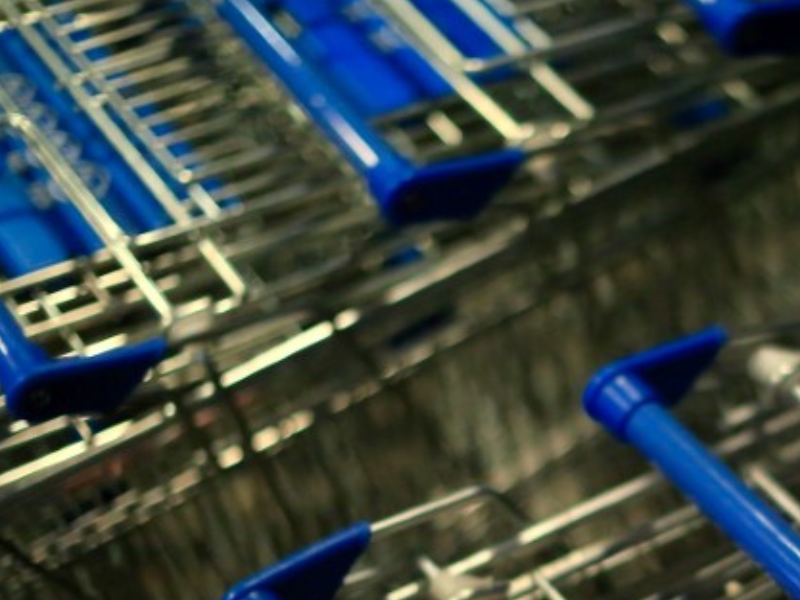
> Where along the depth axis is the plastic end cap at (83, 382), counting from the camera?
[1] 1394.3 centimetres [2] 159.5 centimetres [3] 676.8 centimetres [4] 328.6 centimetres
2
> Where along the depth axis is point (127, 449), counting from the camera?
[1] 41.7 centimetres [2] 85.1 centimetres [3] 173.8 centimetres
3
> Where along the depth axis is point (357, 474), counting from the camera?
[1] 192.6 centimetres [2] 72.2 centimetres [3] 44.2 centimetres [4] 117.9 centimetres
1
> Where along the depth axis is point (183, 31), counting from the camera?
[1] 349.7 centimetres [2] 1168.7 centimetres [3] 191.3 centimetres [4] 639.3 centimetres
3
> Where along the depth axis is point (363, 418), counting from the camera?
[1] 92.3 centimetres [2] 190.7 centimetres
2
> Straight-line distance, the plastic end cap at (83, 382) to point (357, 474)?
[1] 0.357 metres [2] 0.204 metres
1
